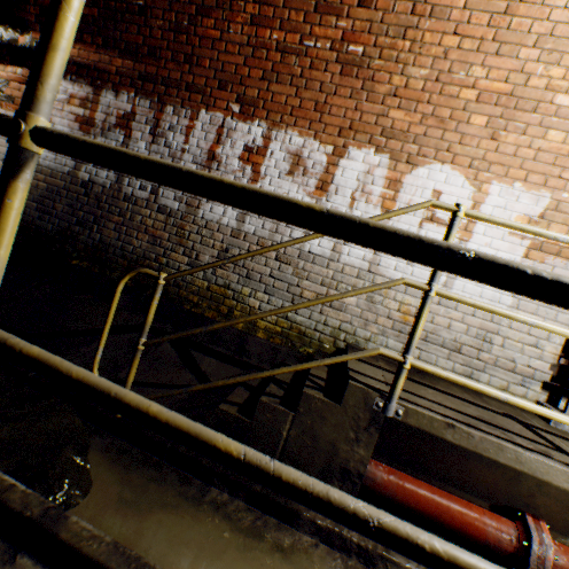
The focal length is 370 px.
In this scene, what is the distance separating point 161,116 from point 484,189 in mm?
3457

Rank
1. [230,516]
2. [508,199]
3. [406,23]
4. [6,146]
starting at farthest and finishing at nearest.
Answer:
[6,146] > [508,199] > [406,23] > [230,516]

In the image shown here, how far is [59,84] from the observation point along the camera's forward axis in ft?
2.46

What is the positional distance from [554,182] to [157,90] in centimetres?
408

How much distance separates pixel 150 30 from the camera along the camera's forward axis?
12.5 feet

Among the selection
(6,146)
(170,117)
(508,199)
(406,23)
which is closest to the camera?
(406,23)

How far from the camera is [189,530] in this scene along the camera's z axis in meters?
2.10

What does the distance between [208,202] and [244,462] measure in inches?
143

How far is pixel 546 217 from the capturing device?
3.47m

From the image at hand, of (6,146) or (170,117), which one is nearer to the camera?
(170,117)

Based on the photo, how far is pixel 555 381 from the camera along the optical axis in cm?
346

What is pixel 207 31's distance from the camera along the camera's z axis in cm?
366

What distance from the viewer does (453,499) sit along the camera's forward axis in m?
2.43

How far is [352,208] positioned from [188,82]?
2297 millimetres

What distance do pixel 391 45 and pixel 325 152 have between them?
1083mm

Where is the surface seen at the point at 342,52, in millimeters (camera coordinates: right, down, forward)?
(543, -2239, 3452)

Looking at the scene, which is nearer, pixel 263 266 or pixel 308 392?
pixel 308 392

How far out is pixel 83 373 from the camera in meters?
0.73

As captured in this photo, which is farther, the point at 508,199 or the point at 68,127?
the point at 68,127

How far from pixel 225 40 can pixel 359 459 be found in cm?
400

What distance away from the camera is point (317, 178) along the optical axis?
12.4 feet

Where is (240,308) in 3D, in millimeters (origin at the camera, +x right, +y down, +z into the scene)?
(-497, 241, 3975)

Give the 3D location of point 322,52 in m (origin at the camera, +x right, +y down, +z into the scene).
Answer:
(0.36, -2.28, 3.49)
